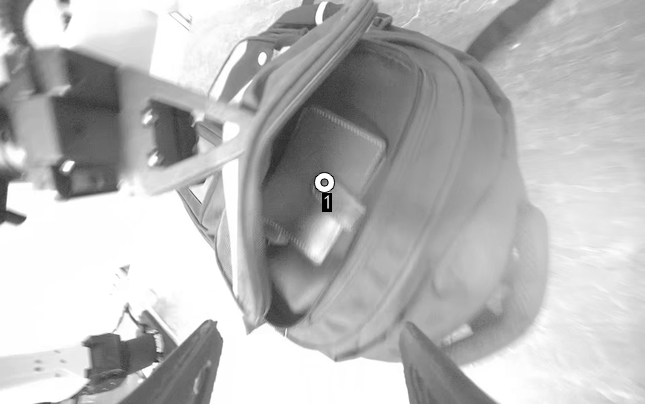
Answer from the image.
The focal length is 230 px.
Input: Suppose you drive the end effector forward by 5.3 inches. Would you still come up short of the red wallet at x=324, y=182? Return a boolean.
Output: false
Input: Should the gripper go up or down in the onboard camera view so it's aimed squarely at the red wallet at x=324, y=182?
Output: up
